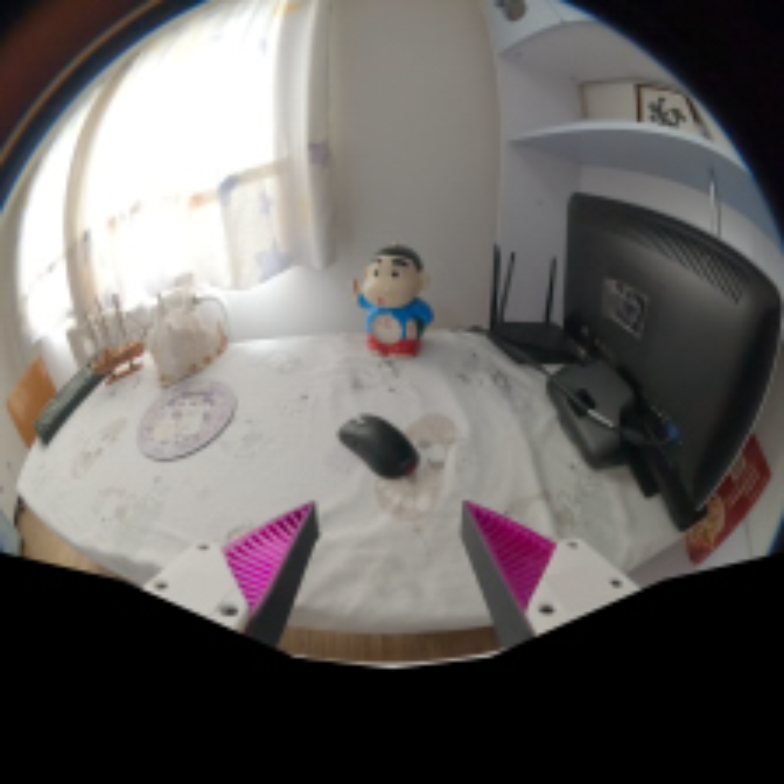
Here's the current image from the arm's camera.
Prompt: Identify the black monitor and give its position relative to the camera as x, y, z in mm, using the axes x right, y down, z forward.
Response: [331, -178, 320]

Prompt: Please state where the small figurine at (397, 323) is relative to the camera as three numbers (x, y, z) in mm, using axes x right, y down, z forward.
Response: [9, -129, 582]

Prompt: Report x, y, z in mm for the small dark mouse, relative to the camera, with axes x right, y down, z forward.
Response: [-8, 82, 398]

